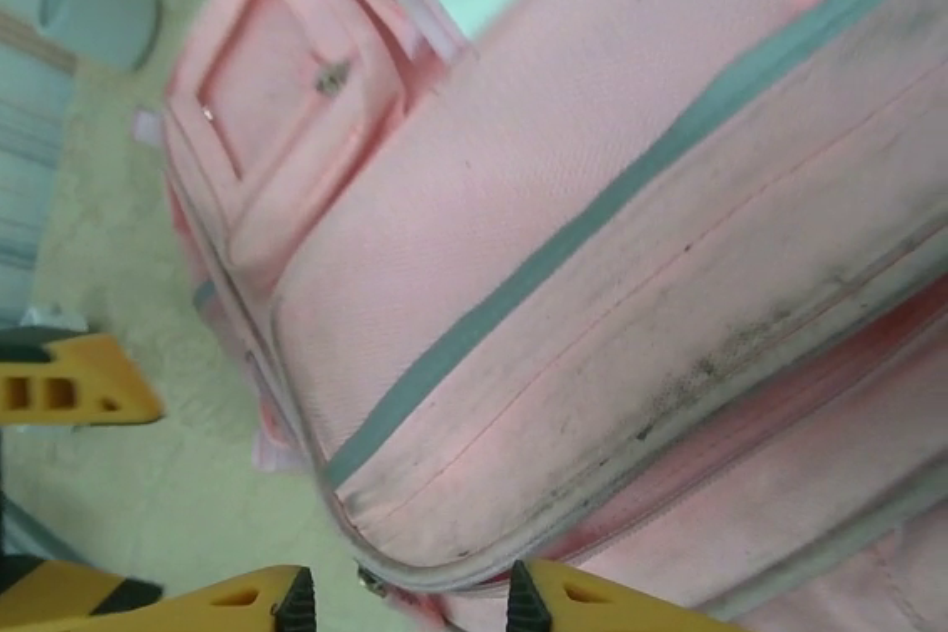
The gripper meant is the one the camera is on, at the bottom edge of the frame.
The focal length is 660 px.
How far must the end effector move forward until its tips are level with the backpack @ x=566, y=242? Around 0.102 m
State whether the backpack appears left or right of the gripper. Right
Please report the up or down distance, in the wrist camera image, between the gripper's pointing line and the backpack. 0.024 m up
